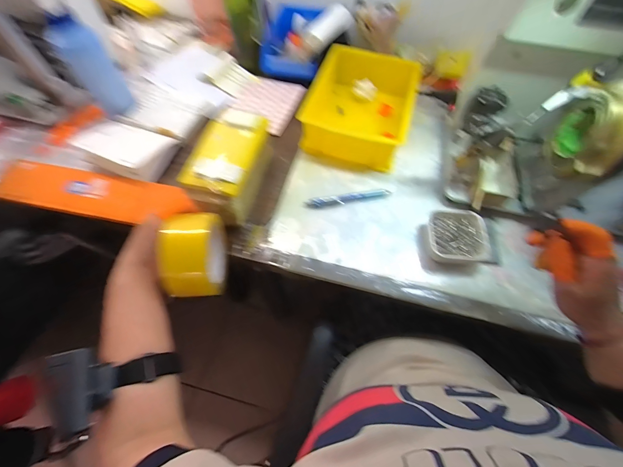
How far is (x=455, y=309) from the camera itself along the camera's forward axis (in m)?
0.385

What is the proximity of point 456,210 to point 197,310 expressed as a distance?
871 mm

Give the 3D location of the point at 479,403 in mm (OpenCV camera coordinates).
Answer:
(152, 153, 255)

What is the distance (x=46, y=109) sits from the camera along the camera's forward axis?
1.754ft

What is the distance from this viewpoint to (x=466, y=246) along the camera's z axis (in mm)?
407

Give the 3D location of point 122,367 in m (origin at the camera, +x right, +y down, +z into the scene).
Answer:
(-0.179, 0.127, 0.267)

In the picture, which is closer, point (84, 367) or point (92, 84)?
point (84, 367)

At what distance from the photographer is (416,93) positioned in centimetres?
50.7

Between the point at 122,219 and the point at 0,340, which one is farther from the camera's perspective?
the point at 0,340

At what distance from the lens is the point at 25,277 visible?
0.570 metres

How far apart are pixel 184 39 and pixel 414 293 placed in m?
0.782

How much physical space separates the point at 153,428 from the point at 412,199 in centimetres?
45.3

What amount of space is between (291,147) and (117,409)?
439 mm

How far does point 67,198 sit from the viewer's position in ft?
1.497

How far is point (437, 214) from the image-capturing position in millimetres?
435

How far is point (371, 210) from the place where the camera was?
18.24 inches

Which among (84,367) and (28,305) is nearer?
(84,367)

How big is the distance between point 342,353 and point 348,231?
0.213m

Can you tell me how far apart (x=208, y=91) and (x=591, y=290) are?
0.688 meters

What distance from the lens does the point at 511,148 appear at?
18.23 inches

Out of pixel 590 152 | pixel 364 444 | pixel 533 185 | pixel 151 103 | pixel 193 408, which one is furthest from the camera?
pixel 193 408

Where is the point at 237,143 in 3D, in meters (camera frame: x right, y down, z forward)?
(-0.107, -0.131, 0.409)

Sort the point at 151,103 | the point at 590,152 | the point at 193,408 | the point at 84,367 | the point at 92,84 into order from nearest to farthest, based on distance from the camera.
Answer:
the point at 84,367, the point at 590,152, the point at 92,84, the point at 151,103, the point at 193,408
